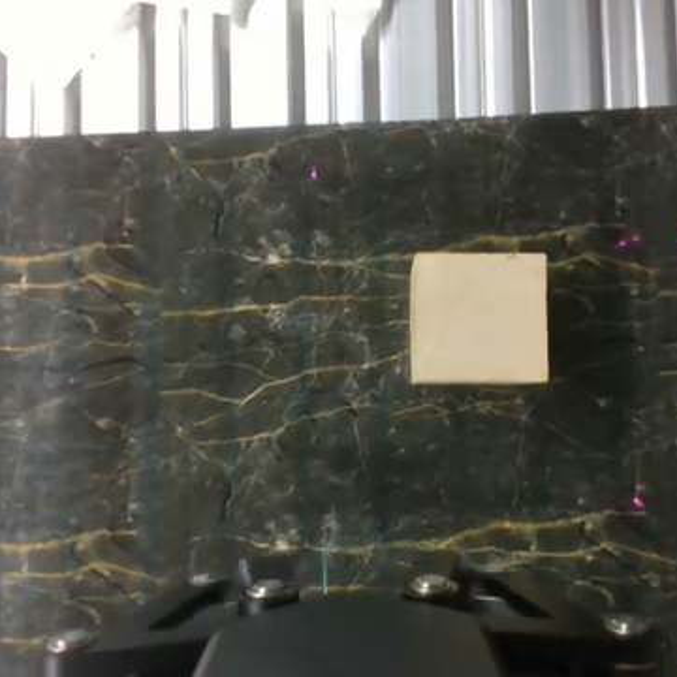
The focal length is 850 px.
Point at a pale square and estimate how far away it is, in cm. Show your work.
Pixel: (478, 292)
Endpoints: (410, 317), (546, 317)
Apparent size = 546 − 410 = 136 px
True size ≈ 6.1 cm
Depth = focal length × true size / apparent size = 850 × 6.1 / 136 = 38.1 cm
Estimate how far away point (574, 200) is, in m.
0.445
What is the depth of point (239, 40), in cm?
45.7
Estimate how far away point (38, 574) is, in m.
0.433
